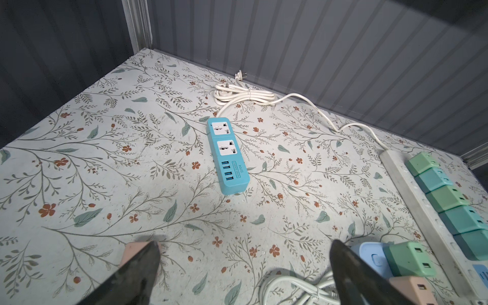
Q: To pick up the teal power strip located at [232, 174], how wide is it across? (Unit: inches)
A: roughly 2.1 in
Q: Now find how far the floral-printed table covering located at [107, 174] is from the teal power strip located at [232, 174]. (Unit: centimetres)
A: roughly 20.8 cm
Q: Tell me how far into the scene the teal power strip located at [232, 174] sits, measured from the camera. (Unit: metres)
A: roughly 0.305 m
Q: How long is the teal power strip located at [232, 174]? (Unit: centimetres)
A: roughly 16.0 cm
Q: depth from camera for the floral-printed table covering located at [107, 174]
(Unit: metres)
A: roughly 0.284 m
